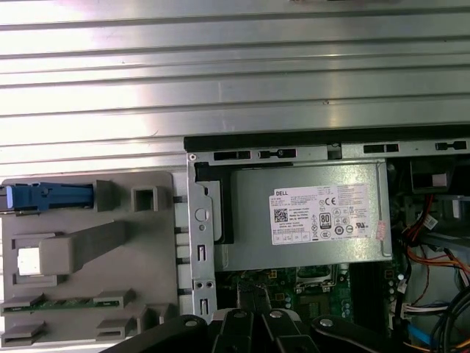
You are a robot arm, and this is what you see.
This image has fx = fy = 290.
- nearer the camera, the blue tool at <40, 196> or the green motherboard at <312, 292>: the blue tool
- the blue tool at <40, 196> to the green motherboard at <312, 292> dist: 310 millimeters
